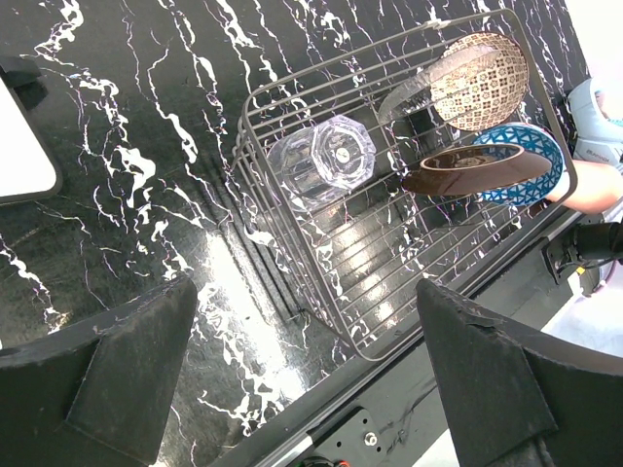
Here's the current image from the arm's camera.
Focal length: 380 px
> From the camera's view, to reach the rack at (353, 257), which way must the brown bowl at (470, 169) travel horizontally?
left
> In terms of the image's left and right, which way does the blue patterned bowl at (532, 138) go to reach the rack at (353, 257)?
left
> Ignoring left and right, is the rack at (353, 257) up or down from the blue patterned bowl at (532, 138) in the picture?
down
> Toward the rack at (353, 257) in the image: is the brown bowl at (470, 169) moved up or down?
down
